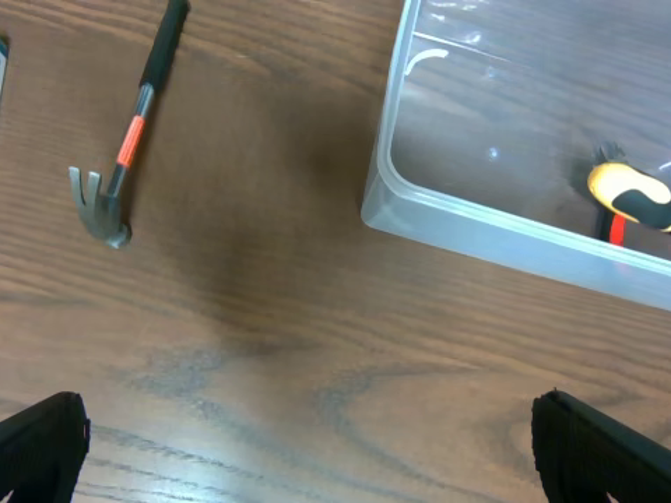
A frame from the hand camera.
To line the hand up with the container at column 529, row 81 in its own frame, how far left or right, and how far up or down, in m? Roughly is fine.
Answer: 0.17 m right and 0.04 m up
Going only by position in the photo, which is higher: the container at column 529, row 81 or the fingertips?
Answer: the container at column 529, row 81
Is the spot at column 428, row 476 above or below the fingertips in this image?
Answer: below
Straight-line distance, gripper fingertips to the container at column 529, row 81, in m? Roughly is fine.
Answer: 0.35 m
